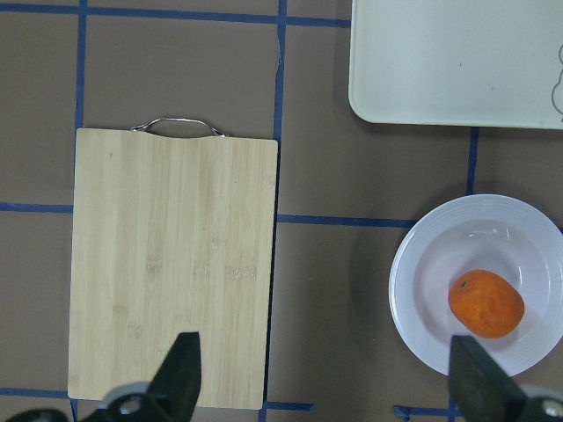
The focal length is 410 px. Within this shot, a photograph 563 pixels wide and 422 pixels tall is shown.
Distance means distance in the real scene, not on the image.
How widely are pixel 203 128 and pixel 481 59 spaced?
1.127 ft

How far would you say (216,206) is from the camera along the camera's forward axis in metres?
0.492

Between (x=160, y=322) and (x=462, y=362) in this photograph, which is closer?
(x=462, y=362)

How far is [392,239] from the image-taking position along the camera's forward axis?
0.504 m

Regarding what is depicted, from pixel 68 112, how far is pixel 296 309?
0.367m

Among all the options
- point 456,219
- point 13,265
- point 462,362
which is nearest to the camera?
point 462,362

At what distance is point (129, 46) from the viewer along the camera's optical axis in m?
0.487

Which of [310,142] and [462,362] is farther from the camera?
[310,142]

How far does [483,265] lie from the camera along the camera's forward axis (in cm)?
50.2

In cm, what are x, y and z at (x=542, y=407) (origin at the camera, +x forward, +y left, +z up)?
(10.2, -6.5, -4.9)

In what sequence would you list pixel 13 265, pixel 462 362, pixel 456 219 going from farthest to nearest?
pixel 13 265, pixel 456 219, pixel 462 362

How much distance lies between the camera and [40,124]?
493 millimetres

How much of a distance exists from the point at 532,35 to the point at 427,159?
192mm

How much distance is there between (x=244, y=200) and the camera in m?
0.492

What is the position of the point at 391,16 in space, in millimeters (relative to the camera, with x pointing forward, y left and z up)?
(483, -128, 233)

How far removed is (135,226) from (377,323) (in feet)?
1.055

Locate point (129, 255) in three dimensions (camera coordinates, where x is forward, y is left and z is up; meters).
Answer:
(0.496, 0.187, -0.052)

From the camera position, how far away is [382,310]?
510 mm

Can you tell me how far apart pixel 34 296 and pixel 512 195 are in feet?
1.985

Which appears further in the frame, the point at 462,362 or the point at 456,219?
the point at 456,219

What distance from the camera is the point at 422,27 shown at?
0.484m

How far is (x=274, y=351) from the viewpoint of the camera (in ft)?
1.679

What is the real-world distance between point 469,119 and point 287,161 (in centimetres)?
22.5
